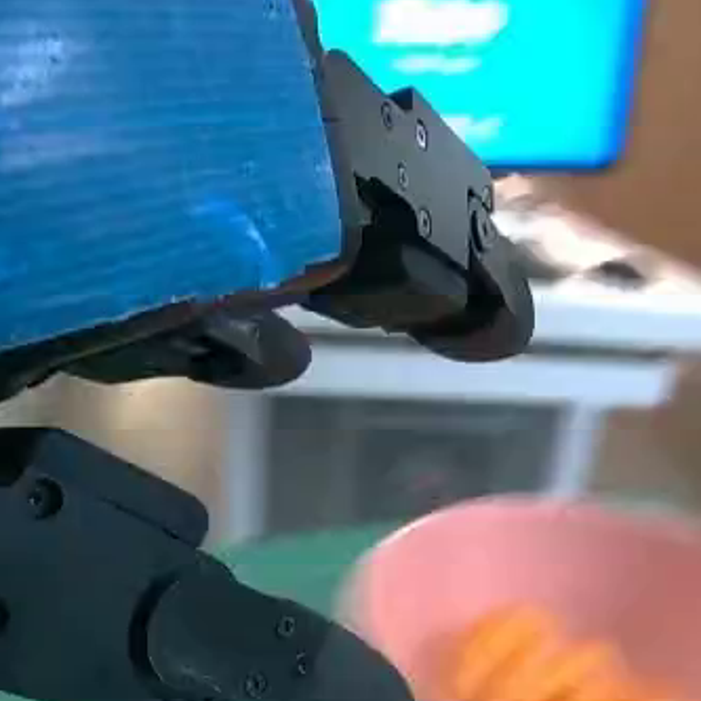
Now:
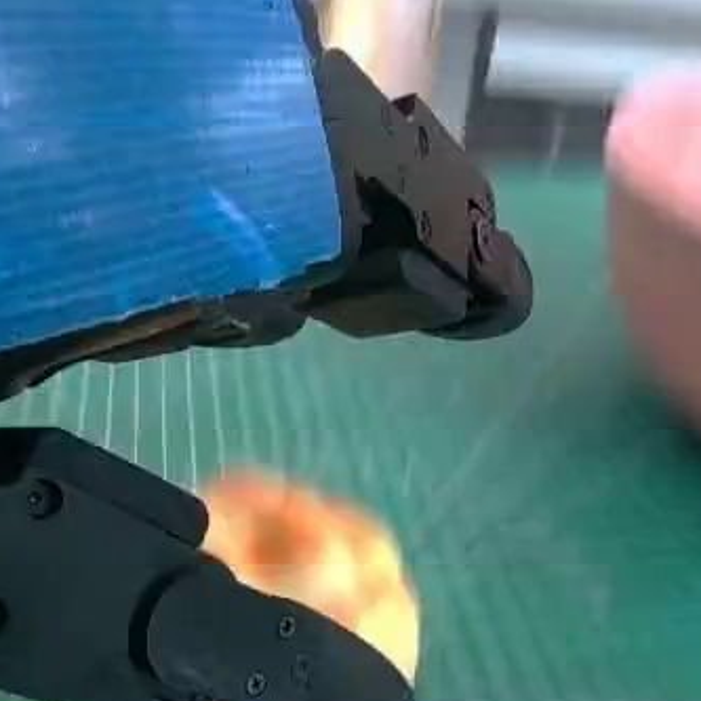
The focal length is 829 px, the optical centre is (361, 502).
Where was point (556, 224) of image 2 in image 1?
[330, 599]
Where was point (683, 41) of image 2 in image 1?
[434, 359]
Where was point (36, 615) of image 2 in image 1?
on the gripper
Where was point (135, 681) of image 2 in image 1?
on the gripper
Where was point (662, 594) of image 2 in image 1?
out of view
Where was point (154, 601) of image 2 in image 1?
on the gripper
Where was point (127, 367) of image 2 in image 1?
out of view
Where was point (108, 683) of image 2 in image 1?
on the gripper
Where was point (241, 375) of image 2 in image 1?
out of view
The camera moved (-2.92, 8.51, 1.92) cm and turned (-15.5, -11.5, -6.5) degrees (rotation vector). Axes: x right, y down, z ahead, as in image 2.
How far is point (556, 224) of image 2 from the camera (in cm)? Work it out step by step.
In image 1: (330, 599)
Lens distortion: small
With the camera's turn undone = (330, 599) rotated by (15.5, 11.5, 6.5) degrees = (501, 378)
Disparity in y = 378 − 224 = 154 px
Pixels from centre = 378 − 502 = -124 px
Depth = (focal length × move down − pixels from centre × move ahead) ÷ disparity = (829 × 8.51 − (-124) × 1.92) ÷ 154 = (7054.79 − (-238.08)) ÷ 154 = 7292.87 ÷ 154 = 47.4 cm
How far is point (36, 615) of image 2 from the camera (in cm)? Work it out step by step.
In image 1: it moves with the camera, so can't triangulate
Depth ≈ 8.2 cm
